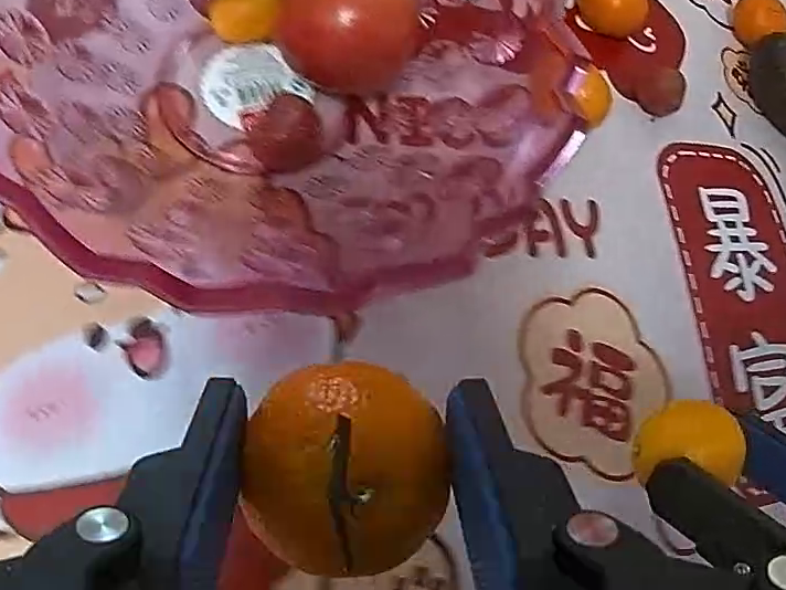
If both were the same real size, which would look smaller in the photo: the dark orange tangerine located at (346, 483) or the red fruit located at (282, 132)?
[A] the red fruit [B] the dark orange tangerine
A
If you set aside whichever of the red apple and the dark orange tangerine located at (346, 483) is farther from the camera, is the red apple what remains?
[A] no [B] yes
A
